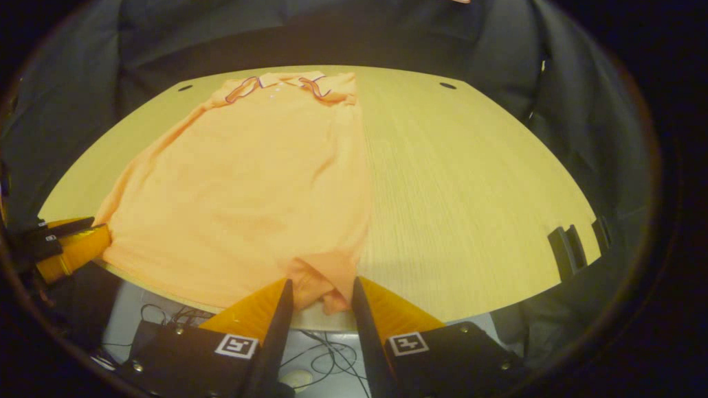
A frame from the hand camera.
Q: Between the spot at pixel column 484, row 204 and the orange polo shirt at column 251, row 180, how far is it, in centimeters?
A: Close to 25.3 cm.
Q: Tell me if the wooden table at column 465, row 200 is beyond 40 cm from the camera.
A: no
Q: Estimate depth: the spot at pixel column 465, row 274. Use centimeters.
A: I'd estimate 15.6 cm.
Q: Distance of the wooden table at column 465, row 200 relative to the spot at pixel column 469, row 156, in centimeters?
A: It comes to 9.9 cm.
